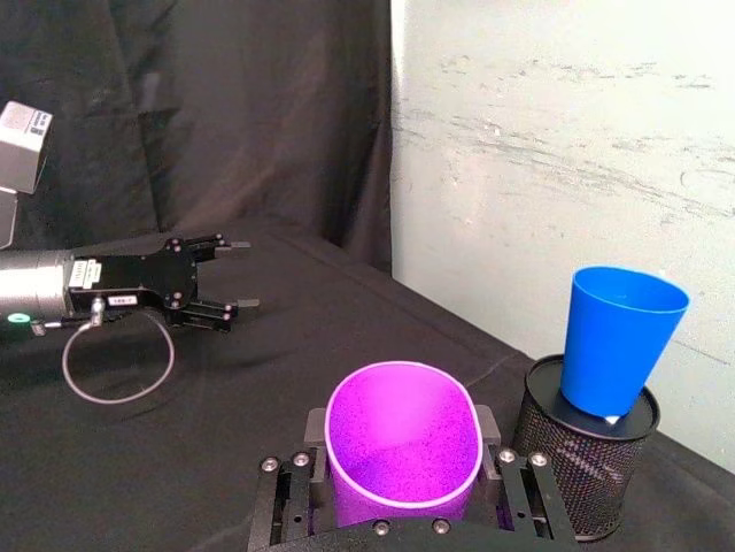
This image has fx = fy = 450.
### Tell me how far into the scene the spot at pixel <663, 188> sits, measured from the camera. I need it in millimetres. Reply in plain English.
From the viewpoint of this photo, the spot at pixel <663, 188> is 592 mm away.

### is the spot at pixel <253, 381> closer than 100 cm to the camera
Yes

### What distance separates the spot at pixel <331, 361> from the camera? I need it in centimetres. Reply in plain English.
The spot at pixel <331, 361> lies at roughly 48.6 cm from the camera.

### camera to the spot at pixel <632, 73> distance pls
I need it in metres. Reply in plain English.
Measured from the camera, the spot at pixel <632, 73> is 0.589 m away.

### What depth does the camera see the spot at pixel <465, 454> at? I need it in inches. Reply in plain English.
The spot at pixel <465, 454> sits 6.0 in from the camera.

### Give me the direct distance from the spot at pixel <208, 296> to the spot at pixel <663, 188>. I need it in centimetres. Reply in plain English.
Straight-line distance, the spot at pixel <208, 296> to the spot at pixel <663, 188>: 62.0 cm.

